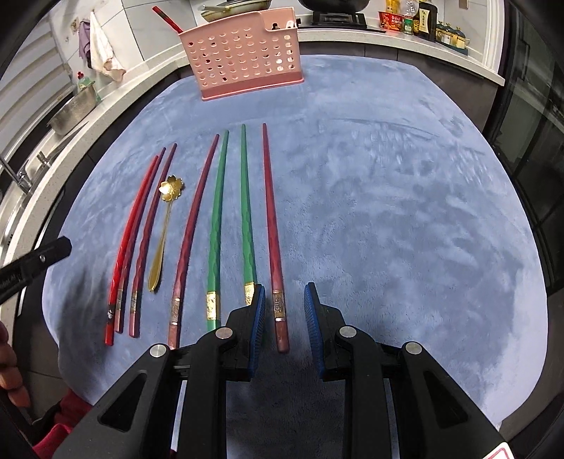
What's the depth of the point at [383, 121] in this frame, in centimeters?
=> The camera is 22.2 centimeters from the point at [383, 121].
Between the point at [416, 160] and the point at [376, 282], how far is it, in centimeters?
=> My estimate is 14.1 centimeters.
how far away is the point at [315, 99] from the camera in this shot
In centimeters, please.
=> Roughly 26.5 centimeters.
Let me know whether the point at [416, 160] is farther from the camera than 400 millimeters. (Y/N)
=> N.
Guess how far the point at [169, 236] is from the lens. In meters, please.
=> Approximately 0.180 meters.
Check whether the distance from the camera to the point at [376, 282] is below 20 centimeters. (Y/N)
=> Y.
